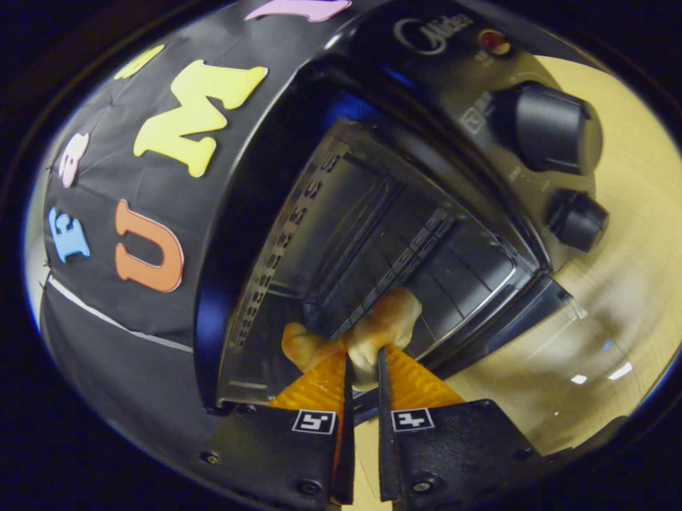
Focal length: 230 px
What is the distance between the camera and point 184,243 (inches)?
21.4 in

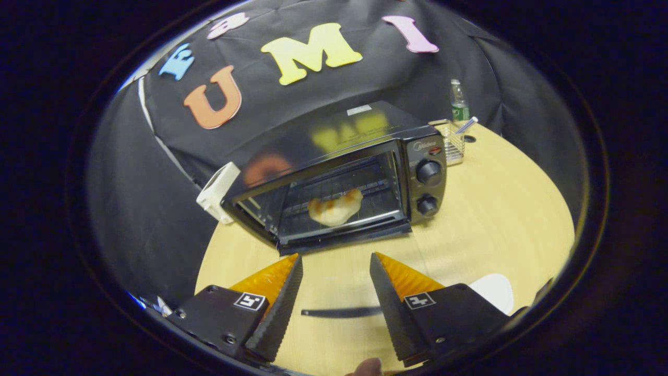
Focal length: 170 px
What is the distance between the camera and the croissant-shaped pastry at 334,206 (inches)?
12.2 in

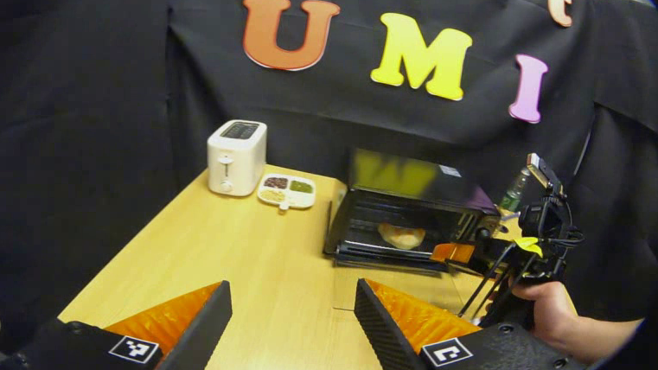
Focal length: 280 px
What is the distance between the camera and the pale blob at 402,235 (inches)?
21.4 in

